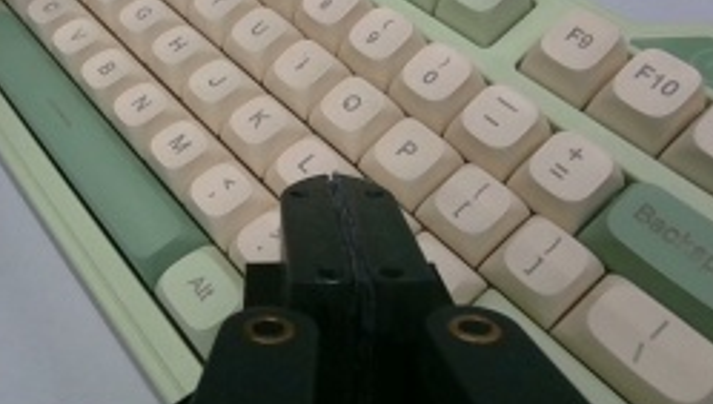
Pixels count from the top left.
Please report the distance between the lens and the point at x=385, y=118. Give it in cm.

15.0 cm.

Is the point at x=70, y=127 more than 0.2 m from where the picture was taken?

No.

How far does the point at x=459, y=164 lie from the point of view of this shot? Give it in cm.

14.5 cm.

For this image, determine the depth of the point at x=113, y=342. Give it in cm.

15.8 cm.

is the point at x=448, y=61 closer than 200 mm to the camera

Yes.

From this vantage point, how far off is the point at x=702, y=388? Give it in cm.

11.6 cm.

